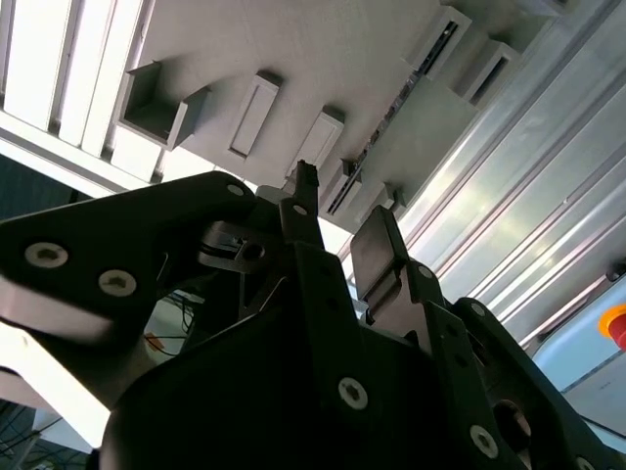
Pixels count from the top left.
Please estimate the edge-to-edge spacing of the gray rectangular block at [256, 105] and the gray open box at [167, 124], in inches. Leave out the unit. 0.8
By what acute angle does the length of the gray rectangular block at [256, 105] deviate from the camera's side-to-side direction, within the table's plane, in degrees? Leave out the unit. 62
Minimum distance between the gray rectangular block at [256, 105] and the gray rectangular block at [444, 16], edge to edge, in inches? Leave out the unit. 3.0
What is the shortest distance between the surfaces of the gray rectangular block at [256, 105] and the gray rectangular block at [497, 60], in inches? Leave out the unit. 4.2
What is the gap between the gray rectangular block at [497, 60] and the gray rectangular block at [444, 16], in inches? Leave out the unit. 0.7
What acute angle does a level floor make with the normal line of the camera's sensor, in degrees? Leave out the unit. 58
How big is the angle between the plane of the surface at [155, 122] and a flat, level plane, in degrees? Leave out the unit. 87
